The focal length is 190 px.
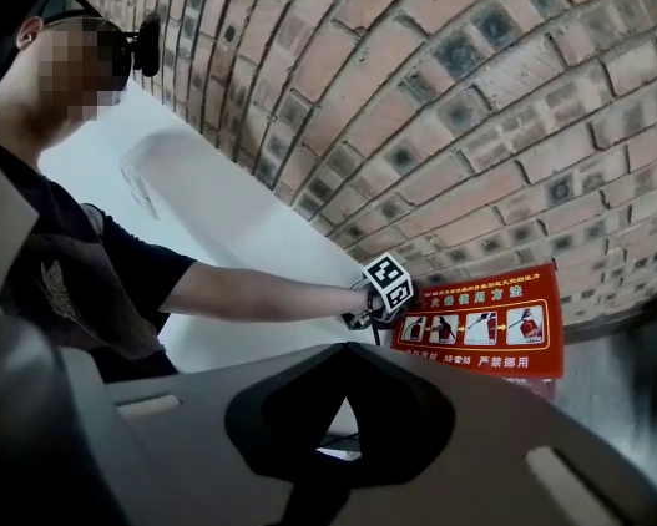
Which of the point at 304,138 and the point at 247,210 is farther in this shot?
the point at 247,210

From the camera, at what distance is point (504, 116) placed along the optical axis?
0.135 metres

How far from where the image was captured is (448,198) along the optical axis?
0.876 ft

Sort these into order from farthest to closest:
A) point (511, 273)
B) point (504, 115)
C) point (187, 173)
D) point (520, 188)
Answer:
1. point (187, 173)
2. point (511, 273)
3. point (520, 188)
4. point (504, 115)

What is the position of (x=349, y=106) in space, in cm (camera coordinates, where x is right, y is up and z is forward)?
(2.6, 22.7, 22.2)

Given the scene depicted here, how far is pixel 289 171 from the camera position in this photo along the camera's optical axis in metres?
0.372

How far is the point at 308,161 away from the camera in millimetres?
333

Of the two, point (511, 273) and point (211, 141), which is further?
point (211, 141)

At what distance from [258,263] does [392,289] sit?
0.931 feet

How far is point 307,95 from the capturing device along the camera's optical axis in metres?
0.229

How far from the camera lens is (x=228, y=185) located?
407 millimetres

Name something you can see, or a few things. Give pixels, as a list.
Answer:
- brick wall (450, 85)

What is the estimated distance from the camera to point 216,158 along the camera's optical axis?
15.72 inches

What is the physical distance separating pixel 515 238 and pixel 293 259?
474 millimetres

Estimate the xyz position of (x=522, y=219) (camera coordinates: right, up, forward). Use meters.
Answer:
(0.330, 0.070, 0.220)

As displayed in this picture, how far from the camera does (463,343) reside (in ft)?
0.962

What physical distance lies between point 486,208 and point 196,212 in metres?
0.571

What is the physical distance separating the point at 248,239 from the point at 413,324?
436 millimetres
